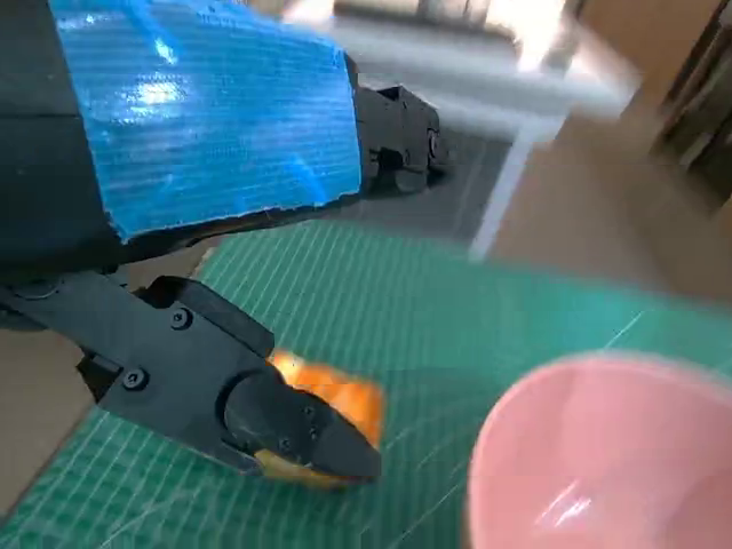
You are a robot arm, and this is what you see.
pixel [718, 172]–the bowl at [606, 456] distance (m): 2.57
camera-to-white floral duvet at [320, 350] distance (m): No white floral duvet visible
